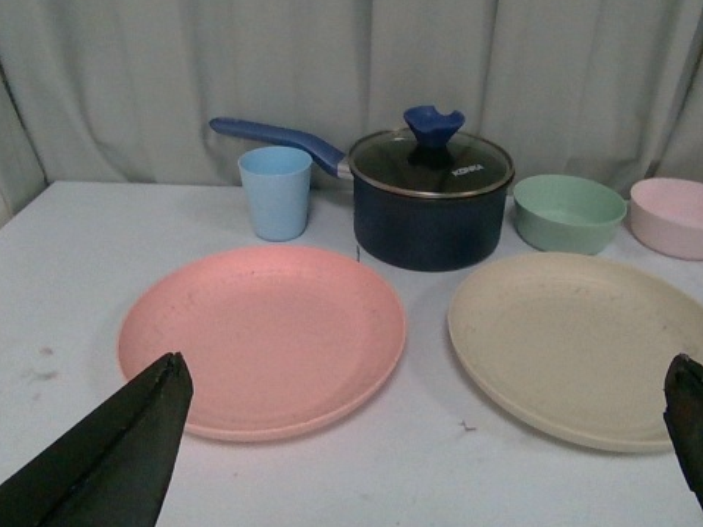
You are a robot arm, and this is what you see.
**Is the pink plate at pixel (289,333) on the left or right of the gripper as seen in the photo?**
left

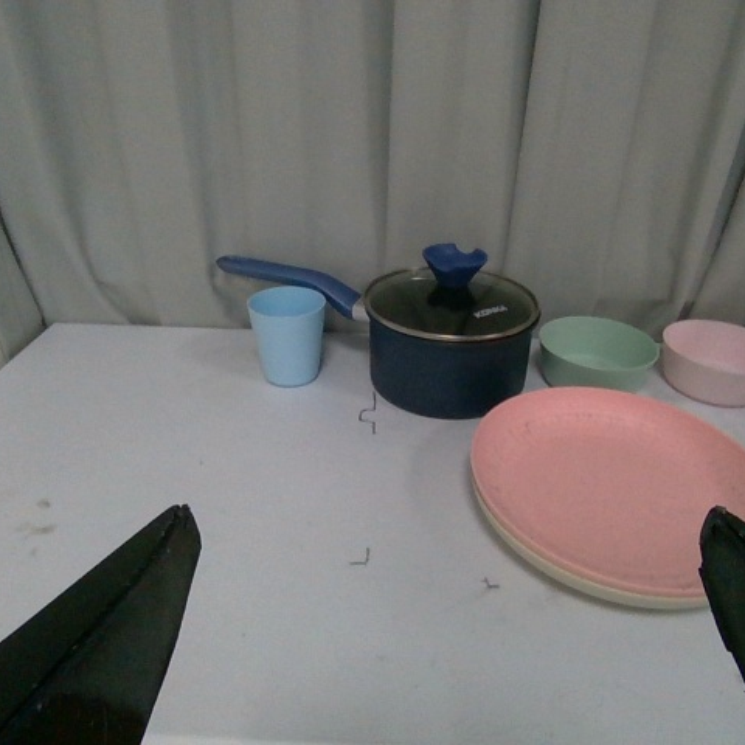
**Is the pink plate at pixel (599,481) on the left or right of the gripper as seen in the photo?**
right

